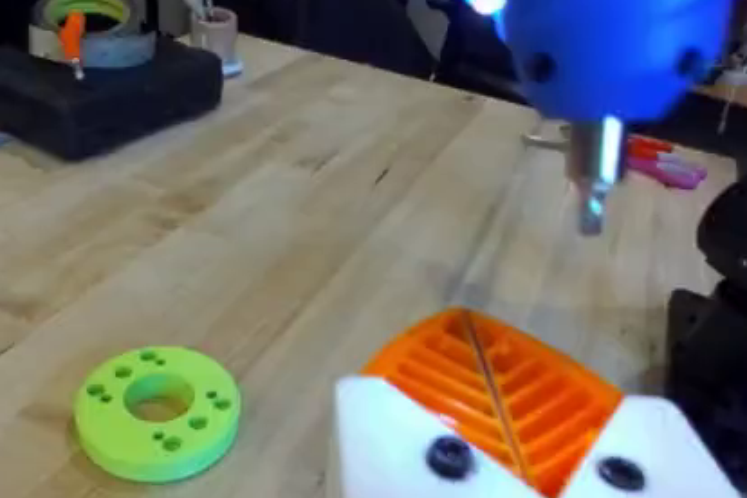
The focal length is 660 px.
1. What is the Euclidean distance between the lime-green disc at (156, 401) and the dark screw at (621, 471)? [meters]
0.298 m
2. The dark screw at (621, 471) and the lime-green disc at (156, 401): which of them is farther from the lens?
The lime-green disc
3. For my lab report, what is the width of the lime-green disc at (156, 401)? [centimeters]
8.6 cm
